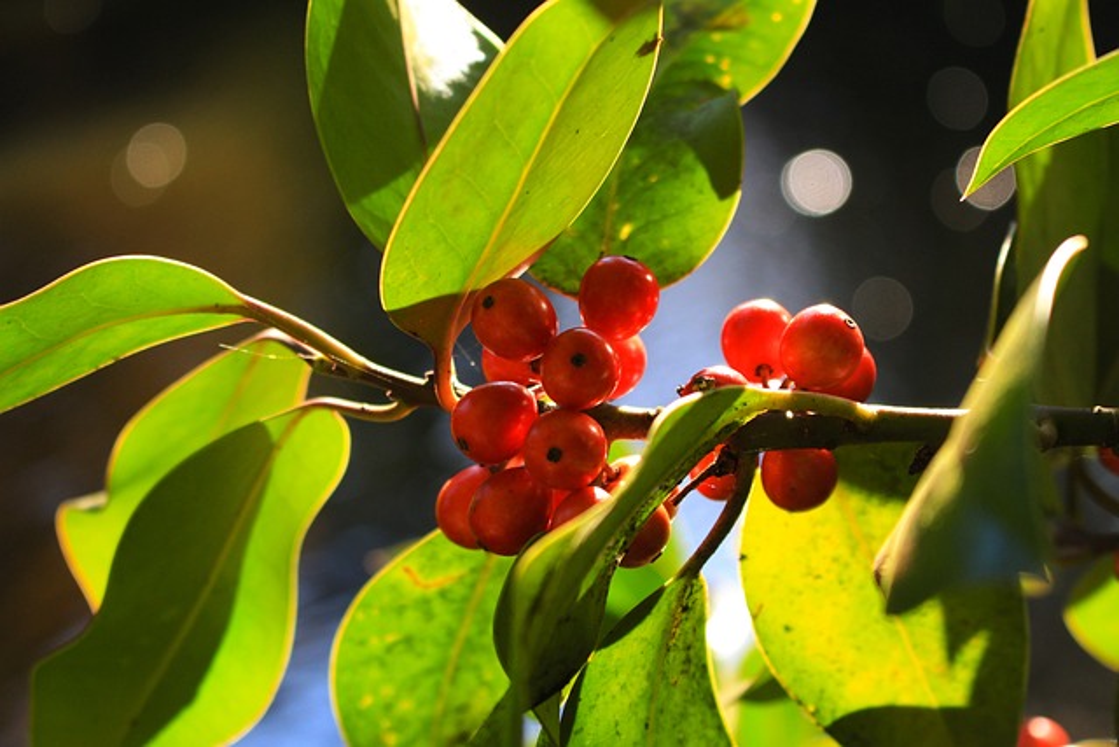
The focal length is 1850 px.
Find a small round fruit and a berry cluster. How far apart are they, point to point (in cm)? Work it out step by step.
Small round fruit: pixel (820, 347), depth ≈ 20.2 cm
Berry cluster: pixel (548, 410), depth ≈ 21.4 cm
Gap in the image plane ≈ 3.1 cm
Depth gap = 21.4 - 20.2 = 1.2 cm
Total distance = √(gap in the image plane² + depth gap²) = √(3.1² + 1.2²) = 3.3 cm
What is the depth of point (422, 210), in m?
0.196
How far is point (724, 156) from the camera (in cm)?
23.3
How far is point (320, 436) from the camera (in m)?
0.249
